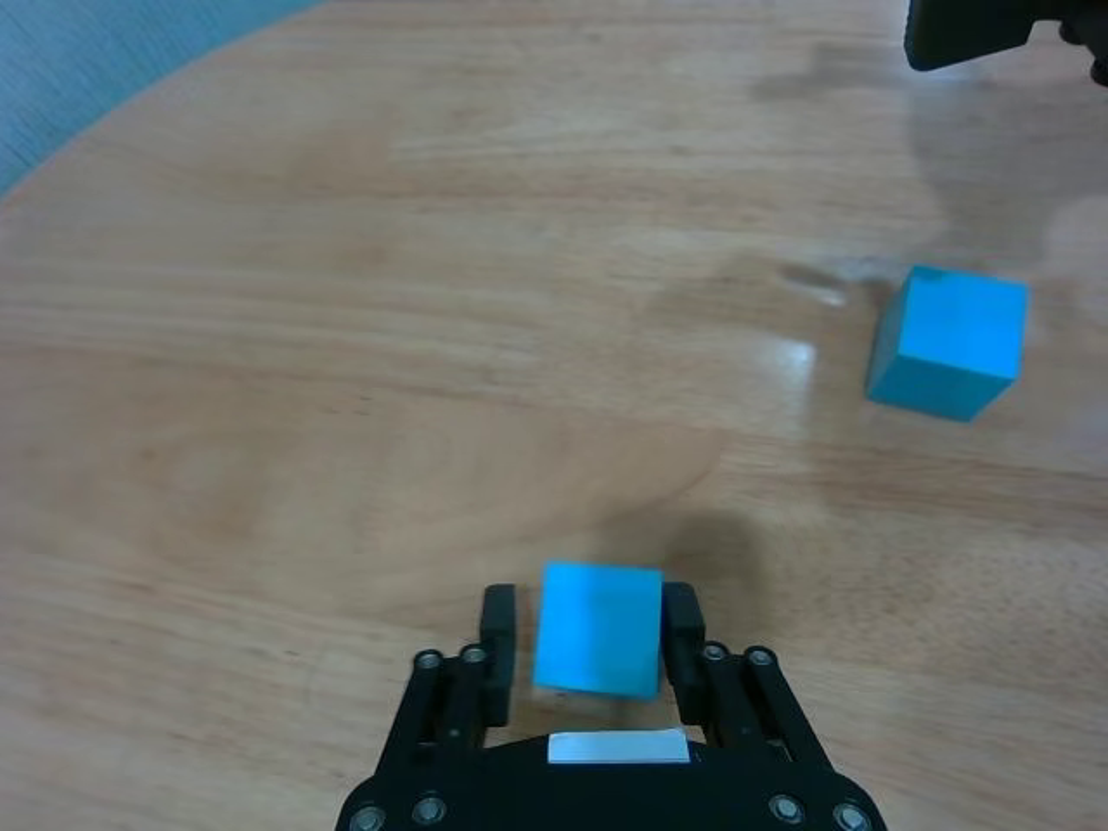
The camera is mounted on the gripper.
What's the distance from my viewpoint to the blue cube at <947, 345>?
Maybe 18.2 cm.
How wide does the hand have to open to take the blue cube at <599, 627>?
Around 3.0 cm across.
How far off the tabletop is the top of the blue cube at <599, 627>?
Its top is 3.1 cm up.
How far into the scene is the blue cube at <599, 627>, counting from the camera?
Close to 16.7 cm.
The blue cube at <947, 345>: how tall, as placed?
Its top is 3.1 cm up.
